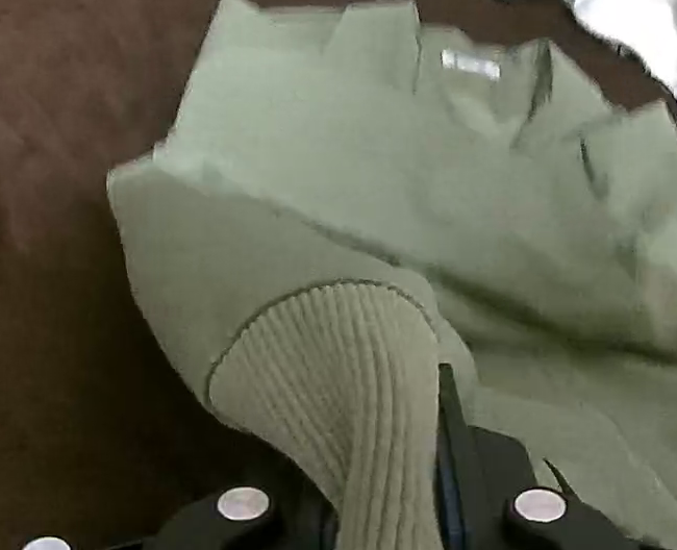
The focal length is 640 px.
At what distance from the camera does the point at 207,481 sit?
304 mm

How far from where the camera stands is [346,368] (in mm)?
102

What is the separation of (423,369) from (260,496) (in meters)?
0.033

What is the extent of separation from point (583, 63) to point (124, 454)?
65.1 centimetres

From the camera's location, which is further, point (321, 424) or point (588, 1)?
point (588, 1)

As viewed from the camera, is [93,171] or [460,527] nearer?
[460,527]

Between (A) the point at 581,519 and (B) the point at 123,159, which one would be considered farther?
(B) the point at 123,159

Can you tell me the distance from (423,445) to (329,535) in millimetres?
19

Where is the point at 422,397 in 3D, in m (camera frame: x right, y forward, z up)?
(0.012, 0.095, -0.019)

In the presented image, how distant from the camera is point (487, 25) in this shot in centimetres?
67.0

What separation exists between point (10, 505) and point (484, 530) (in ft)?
0.874

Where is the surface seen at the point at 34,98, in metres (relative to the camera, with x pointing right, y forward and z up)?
(-0.219, 0.409, 0.122)

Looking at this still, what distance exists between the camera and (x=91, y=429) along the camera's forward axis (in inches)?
11.77

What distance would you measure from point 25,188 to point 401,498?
1.181 feet

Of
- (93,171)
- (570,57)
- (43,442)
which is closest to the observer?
(43,442)

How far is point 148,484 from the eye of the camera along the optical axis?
29.3 cm

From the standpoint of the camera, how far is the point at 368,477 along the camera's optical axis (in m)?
0.084

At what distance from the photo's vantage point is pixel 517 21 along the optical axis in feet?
2.292

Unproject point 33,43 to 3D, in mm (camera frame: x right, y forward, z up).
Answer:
(-243, 439, 176)

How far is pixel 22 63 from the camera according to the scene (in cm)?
42.4

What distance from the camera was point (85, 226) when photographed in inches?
14.41

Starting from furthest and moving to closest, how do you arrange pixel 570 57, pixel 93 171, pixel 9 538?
pixel 570 57, pixel 93 171, pixel 9 538

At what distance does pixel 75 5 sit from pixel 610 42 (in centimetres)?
63.2
